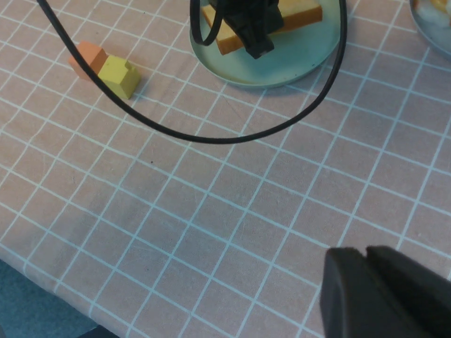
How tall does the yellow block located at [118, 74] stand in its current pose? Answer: 3.5 centimeters.
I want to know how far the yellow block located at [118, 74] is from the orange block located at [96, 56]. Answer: 4.5 centimeters.
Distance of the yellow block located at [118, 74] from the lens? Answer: 51.5 centimeters.
